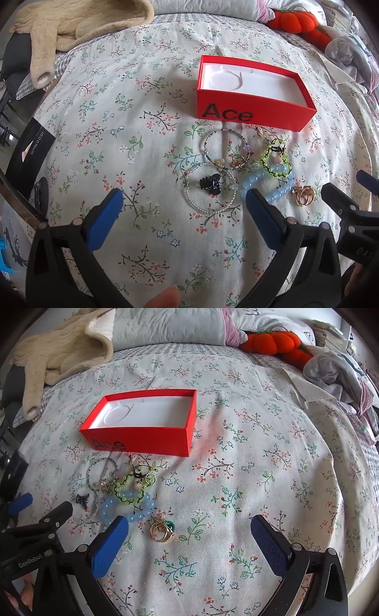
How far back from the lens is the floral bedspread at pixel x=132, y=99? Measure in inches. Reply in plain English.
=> Roughly 9.2 inches.
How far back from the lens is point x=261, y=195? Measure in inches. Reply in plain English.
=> Roughly 3.6 inches.
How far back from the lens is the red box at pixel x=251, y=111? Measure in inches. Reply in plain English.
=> Roughly 6.9 inches.
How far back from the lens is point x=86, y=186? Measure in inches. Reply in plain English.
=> Roughly 6.5 inches.
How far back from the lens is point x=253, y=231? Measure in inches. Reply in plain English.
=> Roughly 5.3 inches.
